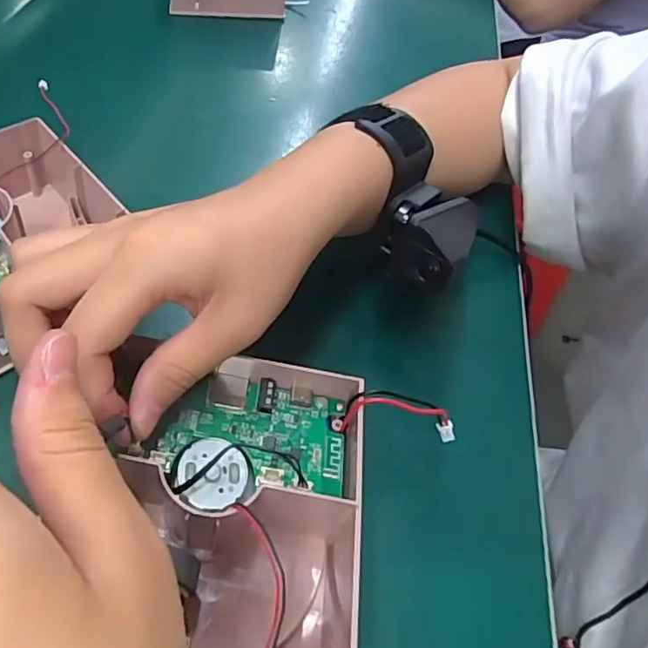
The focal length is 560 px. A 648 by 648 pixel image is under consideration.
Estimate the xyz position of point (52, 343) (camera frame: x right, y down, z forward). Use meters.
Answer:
(-0.063, 0.004, 0.123)

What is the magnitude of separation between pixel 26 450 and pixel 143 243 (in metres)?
0.08

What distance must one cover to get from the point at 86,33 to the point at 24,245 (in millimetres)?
398

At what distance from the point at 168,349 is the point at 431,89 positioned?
8.32 inches

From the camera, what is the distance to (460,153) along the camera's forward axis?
1.015 ft

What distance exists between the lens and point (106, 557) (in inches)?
4.27

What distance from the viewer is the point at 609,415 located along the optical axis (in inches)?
12.11

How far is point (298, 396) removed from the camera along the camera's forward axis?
232mm

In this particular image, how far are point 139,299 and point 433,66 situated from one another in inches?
23.30

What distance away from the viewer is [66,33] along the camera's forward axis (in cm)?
45.9

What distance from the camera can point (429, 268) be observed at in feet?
0.84

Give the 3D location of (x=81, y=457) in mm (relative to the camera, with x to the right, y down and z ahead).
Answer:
(-52, 27, 118)

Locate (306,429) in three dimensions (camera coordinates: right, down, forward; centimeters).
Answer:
(-1.0, 3.8, 22.6)

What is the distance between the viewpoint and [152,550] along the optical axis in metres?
0.12

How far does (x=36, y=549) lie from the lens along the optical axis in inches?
3.85

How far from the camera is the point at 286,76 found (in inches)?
25.08
